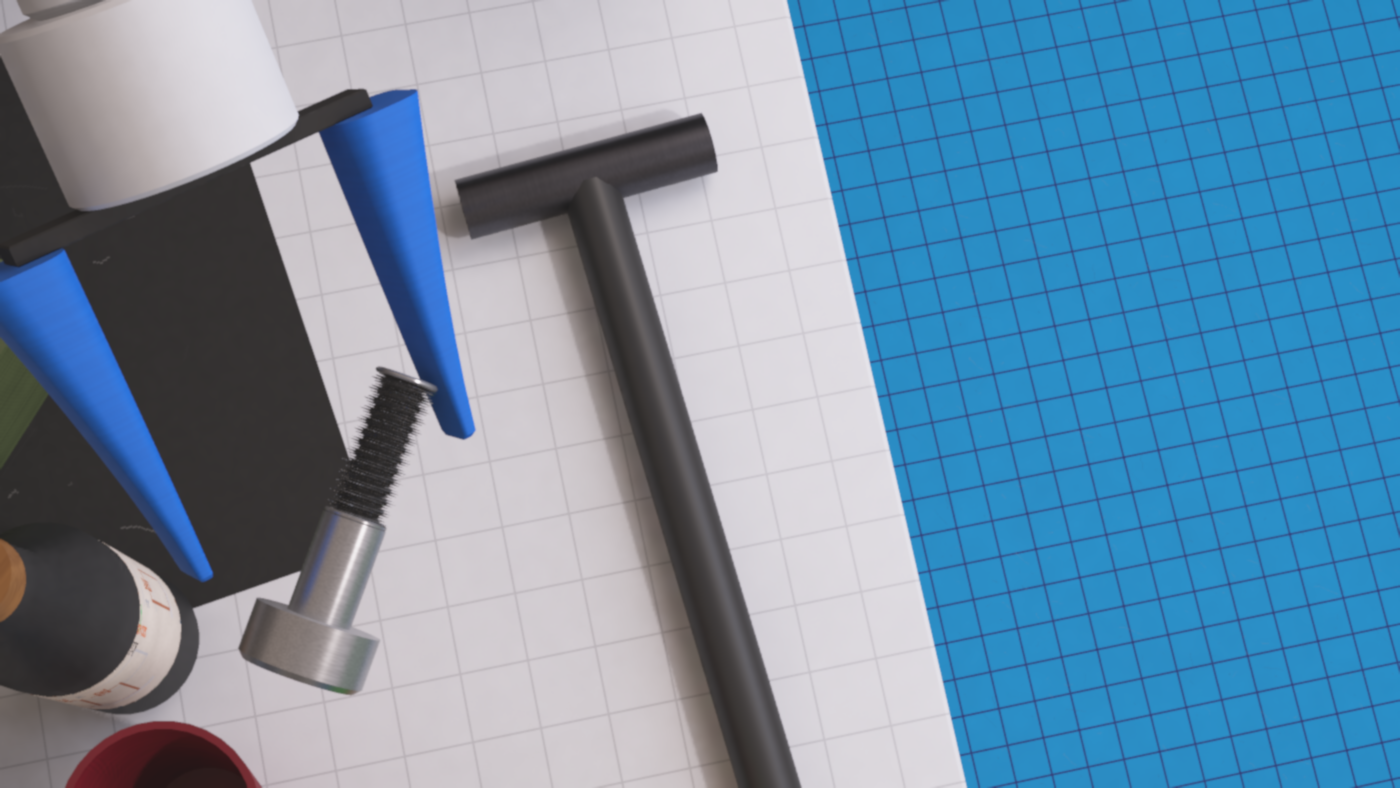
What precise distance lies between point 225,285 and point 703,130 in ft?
0.706

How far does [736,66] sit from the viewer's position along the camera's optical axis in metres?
0.954

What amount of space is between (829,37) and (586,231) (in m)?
0.999

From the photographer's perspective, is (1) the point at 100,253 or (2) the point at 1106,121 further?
(2) the point at 1106,121

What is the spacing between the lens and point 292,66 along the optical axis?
94.6 centimetres

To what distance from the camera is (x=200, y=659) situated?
892 millimetres

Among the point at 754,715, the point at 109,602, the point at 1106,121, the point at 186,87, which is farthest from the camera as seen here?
the point at 1106,121

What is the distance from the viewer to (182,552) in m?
0.596

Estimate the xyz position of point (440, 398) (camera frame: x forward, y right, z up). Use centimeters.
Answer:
(64.1, -7.7, -0.1)

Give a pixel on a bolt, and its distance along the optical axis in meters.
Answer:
[341, 555], 0.622 meters

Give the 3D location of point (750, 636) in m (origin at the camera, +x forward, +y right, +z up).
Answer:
(0.883, 0.021, -0.099)

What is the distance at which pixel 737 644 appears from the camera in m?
0.877

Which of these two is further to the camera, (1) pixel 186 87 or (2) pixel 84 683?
(2) pixel 84 683

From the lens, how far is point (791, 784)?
2.852ft

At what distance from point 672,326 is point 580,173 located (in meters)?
0.077

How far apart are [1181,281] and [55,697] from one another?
125.7 cm

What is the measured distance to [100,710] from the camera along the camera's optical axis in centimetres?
85.9

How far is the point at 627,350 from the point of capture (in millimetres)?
901
